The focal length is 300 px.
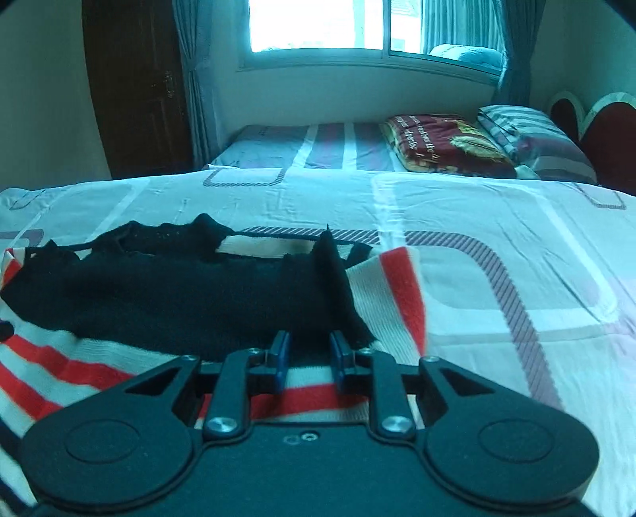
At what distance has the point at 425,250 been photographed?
0.817 ft

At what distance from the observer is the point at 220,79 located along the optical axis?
4.858 feet

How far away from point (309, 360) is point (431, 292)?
0.118 meters

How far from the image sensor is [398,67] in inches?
55.10

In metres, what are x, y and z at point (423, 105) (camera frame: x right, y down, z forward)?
(0.667, -1.009, 1.520)

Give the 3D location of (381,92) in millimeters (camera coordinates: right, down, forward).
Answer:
(404, -1062, 1509)

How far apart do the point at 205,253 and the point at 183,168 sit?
6.420 feet

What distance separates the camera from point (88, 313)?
6.96 inches

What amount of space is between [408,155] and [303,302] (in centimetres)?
105.7

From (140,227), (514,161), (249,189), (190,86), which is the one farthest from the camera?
(190,86)

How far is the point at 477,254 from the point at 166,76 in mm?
2067

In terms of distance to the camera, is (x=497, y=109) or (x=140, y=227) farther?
(x=497, y=109)

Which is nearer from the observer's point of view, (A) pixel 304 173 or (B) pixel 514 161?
(A) pixel 304 173

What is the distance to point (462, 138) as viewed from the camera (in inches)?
42.01

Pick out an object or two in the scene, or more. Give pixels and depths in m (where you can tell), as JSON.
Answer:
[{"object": "bright window", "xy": [318, 24]}, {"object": "sweater", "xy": [179, 294], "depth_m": 0.197}, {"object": "red folded blanket", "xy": [445, 146], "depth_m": 1.019}, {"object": "bed sheet", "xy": [496, 254], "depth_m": 0.241}, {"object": "striped pillow", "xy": [533, 139], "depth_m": 0.934}, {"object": "dark door", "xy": [134, 87], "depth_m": 1.492}]

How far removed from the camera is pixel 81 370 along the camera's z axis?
0.448 ft

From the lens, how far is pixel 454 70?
53.53 inches

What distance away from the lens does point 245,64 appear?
146.0 centimetres
